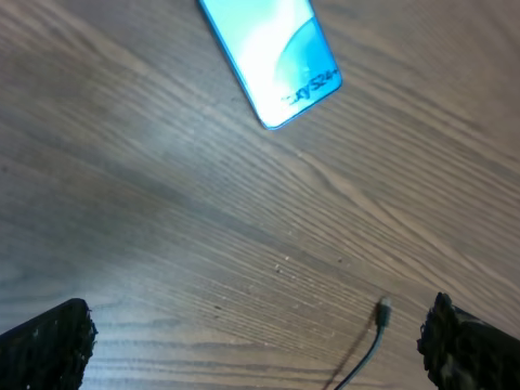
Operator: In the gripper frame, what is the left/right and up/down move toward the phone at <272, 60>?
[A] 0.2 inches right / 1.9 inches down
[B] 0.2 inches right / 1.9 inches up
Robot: B
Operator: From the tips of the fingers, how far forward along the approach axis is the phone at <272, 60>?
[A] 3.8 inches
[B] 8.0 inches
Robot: B
